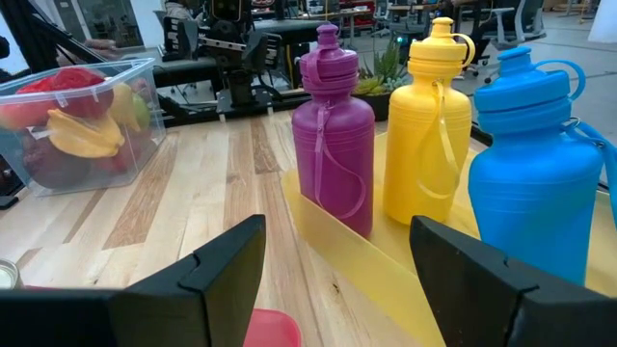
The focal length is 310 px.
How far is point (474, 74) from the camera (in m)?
3.919
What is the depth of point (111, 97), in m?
0.423
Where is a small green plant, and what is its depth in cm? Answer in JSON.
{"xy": [382, 78], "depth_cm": 59.3}
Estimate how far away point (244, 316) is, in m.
0.084
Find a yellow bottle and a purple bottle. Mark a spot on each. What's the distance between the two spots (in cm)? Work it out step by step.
Yellow bottle: pixel (429, 117), depth ~ 26.9 cm
Purple bottle: pixel (333, 120), depth ~ 24.9 cm
Offset in the image plane ~ 8.5 cm
Depth offset = 26.9 - 24.9 = 2.0 cm
Total distance = sqrt(offset in the image plane**2 + depth offset**2) = sqrt(8.5**2 + 2.0**2) = 8.7 cm
